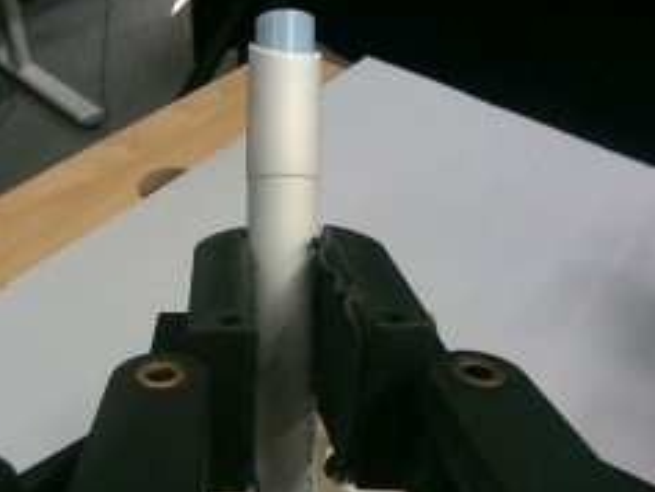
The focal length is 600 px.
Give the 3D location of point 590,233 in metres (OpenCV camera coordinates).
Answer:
(0.174, -0.008, 0.440)

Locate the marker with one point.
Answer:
[283,205]

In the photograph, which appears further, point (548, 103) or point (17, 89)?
point (17, 89)

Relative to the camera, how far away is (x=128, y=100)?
1649 mm

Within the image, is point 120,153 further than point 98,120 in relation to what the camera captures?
No

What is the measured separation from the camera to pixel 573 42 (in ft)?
2.700

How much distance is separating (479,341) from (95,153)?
32.1 centimetres

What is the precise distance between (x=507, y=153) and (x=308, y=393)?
435 millimetres

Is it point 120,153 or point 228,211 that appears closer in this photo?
point 228,211

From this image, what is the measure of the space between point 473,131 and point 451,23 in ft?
1.683

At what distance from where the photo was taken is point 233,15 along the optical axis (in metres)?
1.436

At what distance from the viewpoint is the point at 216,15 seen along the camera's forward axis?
1560 mm

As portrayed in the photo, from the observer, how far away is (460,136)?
0.508m

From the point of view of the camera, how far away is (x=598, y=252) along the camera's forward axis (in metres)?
0.425

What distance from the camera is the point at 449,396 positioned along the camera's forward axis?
0.231ft

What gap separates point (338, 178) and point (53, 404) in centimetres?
25.5

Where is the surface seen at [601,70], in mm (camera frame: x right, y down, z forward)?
(330, -215, 807)

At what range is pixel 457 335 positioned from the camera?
1.169 ft
